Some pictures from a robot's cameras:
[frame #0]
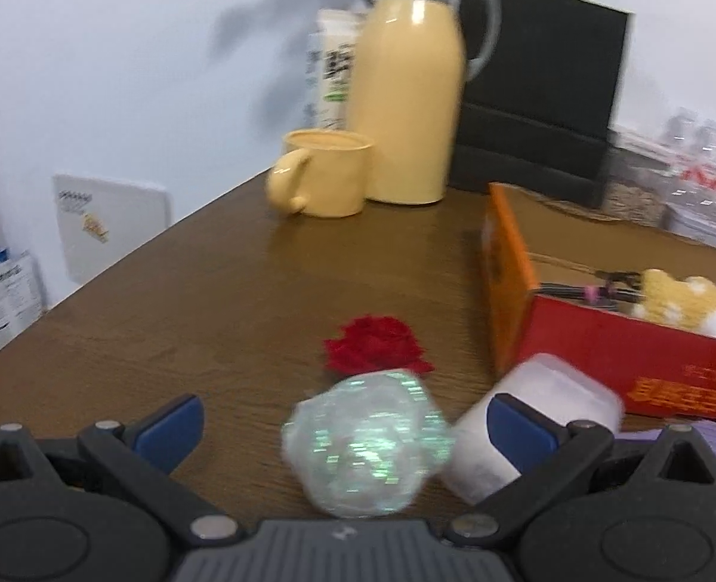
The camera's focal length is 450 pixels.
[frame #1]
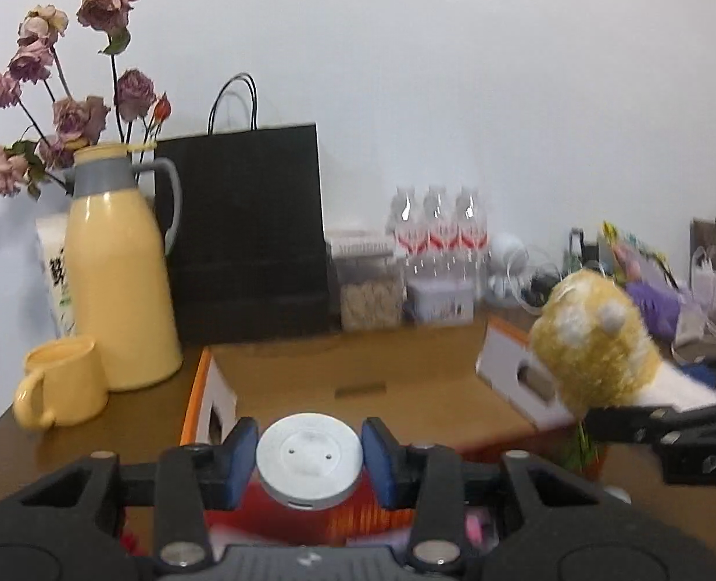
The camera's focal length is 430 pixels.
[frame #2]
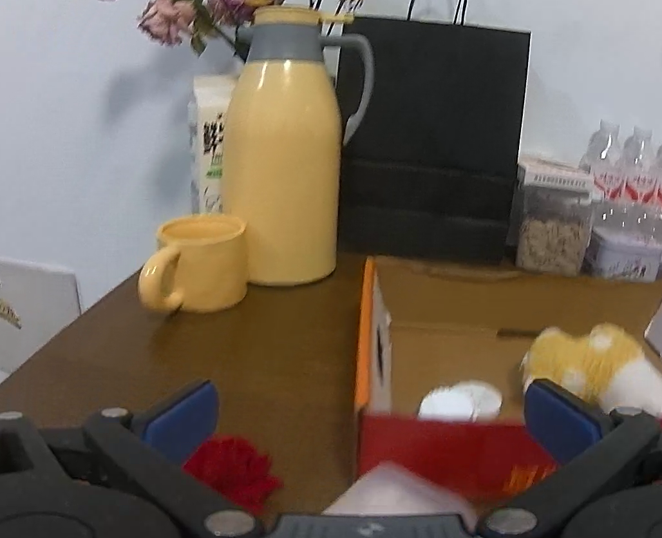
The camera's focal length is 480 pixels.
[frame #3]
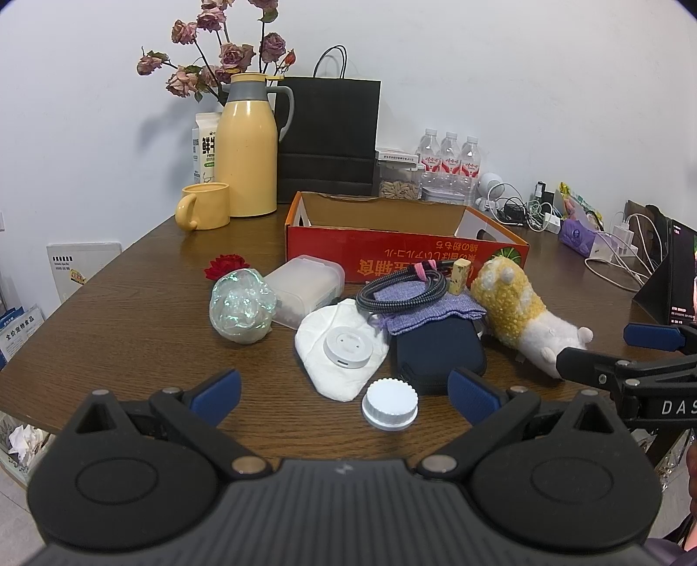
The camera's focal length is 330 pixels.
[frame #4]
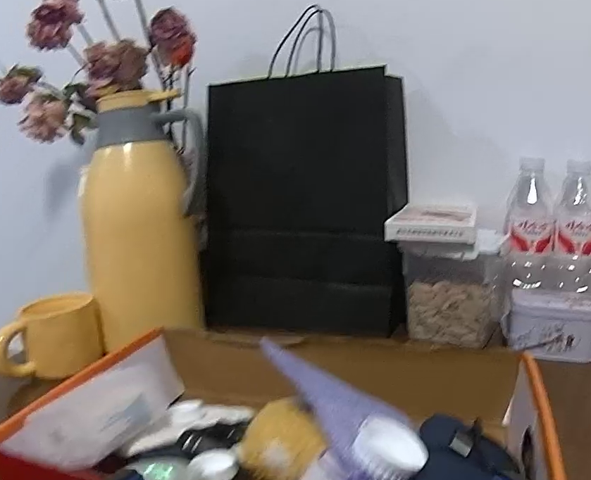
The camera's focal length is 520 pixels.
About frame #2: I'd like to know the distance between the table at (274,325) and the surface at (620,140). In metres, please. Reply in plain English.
The vector from the table at (274,325) to the surface at (620,140) has a length of 0.604 metres.

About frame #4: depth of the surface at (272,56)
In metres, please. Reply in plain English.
The distance from the camera to the surface at (272,56) is 0.746 metres.

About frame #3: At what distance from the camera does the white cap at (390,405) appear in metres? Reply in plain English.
The camera is separated from the white cap at (390,405) by 0.214 metres.

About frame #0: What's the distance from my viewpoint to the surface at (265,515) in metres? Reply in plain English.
The surface at (265,515) lies at roughly 0.173 metres from the camera.

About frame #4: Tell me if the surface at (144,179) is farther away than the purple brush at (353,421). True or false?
true

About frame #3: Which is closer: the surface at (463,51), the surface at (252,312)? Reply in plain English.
In the comparison between the surface at (463,51) and the surface at (252,312), the closer to the camera is the surface at (252,312).

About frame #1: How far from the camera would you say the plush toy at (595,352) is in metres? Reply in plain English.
The estimated depth of the plush toy at (595,352) from the camera is 0.165 metres.

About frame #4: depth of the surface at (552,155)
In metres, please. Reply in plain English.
The surface at (552,155) lies at roughly 0.621 metres from the camera.

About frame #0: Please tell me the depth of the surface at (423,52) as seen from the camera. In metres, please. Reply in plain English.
The distance from the camera to the surface at (423,52) is 0.443 metres.

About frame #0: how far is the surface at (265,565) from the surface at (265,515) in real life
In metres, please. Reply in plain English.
The distance of the surface at (265,515) from the surface at (265,565) is about 0.139 metres.

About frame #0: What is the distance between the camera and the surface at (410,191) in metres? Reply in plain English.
The camera sees the surface at (410,191) at a depth of 0.518 metres.

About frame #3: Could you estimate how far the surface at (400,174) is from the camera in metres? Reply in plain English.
The surface at (400,174) lies at roughly 0.751 metres from the camera.

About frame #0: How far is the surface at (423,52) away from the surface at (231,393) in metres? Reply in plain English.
In the real scene, the surface at (423,52) and the surface at (231,393) are separated by 0.409 metres, point to point.

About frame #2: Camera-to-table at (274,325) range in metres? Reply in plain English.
The photo places the table at (274,325) at a depth of 0.464 metres.

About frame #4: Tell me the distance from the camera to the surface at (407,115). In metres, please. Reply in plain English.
The photo places the surface at (407,115) at a depth of 0.689 metres.

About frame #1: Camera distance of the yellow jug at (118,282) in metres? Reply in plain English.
From the lens, the yellow jug at (118,282) is about 0.463 metres away.

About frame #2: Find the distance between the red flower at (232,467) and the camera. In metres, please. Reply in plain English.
Looking through the camera, the red flower at (232,467) is about 0.247 metres away.

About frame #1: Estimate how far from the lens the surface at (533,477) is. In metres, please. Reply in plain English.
The photo places the surface at (533,477) at a depth of 0.087 metres.

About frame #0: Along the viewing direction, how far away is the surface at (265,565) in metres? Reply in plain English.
The surface at (265,565) appears at a camera distance of 0.051 metres.

